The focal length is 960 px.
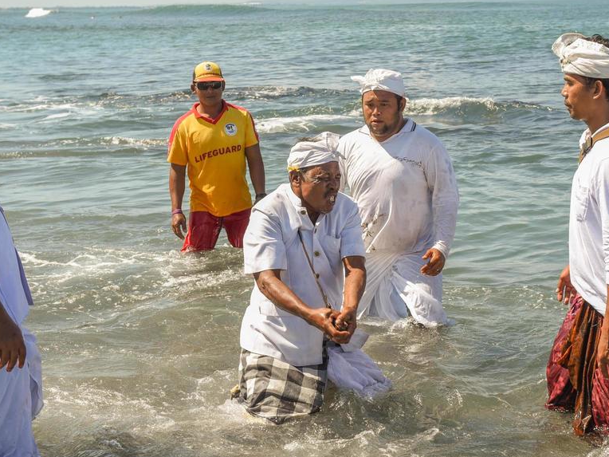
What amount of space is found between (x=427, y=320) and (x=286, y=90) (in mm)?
18204

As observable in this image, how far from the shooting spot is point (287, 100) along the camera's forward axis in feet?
73.5

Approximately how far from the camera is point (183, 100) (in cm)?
2294

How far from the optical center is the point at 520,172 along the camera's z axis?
12.9 m

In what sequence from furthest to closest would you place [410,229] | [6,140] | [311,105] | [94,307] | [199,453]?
[311,105]
[6,140]
[94,307]
[410,229]
[199,453]

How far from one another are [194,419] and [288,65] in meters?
29.1

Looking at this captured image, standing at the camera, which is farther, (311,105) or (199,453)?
(311,105)

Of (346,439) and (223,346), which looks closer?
(346,439)

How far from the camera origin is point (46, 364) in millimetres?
6274

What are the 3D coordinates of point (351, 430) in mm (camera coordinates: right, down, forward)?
(247, 1045, 4966)

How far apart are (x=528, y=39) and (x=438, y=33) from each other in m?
10.5

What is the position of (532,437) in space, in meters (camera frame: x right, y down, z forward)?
(1.17, 1.07, 4.83)

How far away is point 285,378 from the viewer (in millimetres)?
4989

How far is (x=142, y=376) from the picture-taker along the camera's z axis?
236 inches

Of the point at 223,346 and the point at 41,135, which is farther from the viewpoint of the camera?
the point at 41,135

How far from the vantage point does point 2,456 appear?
4181mm

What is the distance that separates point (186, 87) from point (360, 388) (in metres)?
21.6

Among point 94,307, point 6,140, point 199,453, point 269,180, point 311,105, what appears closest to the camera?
point 199,453

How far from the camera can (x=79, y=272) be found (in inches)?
340

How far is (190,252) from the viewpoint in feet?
28.2

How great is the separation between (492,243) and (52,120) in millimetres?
12557

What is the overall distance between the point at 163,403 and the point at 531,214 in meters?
5.99

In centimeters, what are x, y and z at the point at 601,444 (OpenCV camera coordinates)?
(141, 103, 448)
